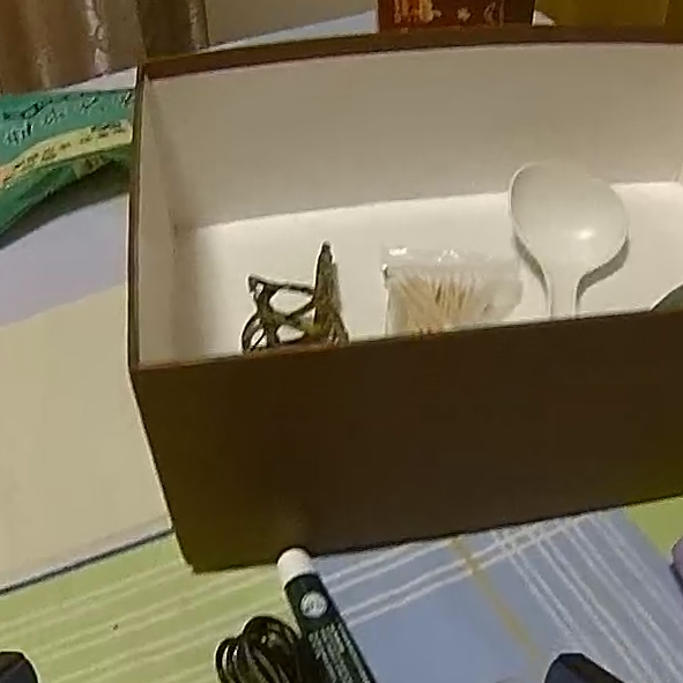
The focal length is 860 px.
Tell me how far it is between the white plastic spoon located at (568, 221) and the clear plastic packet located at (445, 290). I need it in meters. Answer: It comes to 0.102 m.
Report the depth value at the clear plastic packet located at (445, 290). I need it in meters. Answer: Estimated at 0.427 m.
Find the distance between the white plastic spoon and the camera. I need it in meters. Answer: Somewhere near 0.464 m.
